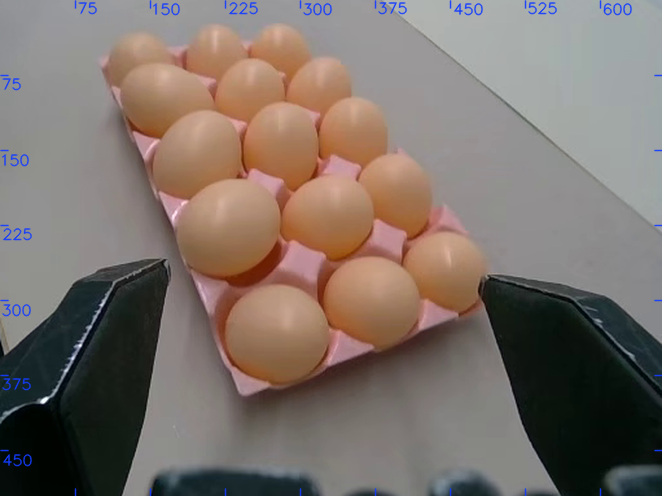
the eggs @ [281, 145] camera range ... 26 cm.
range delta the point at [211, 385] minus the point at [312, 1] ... -26 cm.
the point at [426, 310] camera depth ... 23 cm.
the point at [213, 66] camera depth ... 30 cm.
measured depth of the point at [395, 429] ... 22 cm.
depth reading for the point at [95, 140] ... 29 cm.
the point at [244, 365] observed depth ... 19 cm.
